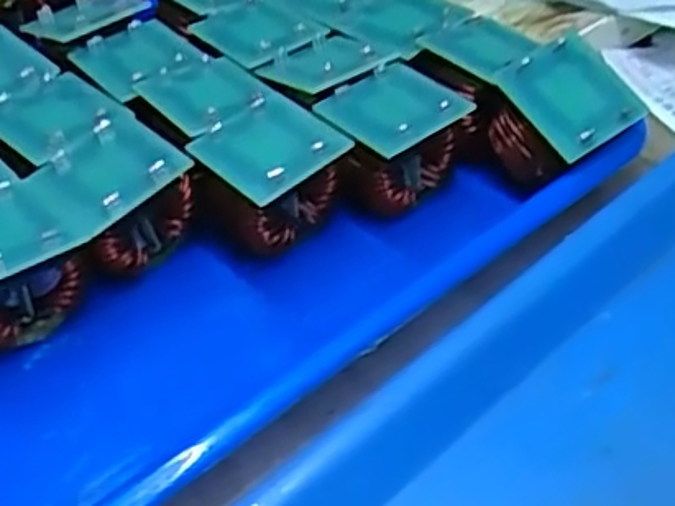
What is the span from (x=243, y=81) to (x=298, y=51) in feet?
0.109

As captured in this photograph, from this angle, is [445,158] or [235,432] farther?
[445,158]

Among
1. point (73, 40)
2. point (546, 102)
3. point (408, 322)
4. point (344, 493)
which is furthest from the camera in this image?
point (73, 40)

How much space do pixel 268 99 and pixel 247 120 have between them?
1.4 centimetres

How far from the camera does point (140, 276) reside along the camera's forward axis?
14.28 inches

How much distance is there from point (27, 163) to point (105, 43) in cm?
8.4

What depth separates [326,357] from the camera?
0.294 meters

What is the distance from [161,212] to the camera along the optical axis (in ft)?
1.163

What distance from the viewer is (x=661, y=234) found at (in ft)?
1.102

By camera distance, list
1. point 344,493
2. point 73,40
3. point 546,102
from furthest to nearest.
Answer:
point 73,40
point 546,102
point 344,493

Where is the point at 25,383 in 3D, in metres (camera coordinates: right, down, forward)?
(-0.110, 0.046, 0.330)

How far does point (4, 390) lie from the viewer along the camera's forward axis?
32.9cm

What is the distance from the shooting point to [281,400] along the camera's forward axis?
0.286m

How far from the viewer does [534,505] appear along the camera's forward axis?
26.9 centimetres

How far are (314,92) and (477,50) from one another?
3.16 inches

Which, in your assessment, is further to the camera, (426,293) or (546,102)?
(546,102)

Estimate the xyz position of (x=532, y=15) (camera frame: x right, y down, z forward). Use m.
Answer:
(0.096, -0.116, 0.450)

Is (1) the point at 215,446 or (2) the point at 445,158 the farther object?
(2) the point at 445,158

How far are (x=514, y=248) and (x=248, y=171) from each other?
101mm

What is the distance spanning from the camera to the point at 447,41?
0.399 metres

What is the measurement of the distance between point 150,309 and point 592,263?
0.165 metres

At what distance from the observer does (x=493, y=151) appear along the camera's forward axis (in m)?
0.395

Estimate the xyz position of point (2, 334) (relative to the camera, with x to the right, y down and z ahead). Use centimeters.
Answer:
(-11.7, 2.8, 32.7)
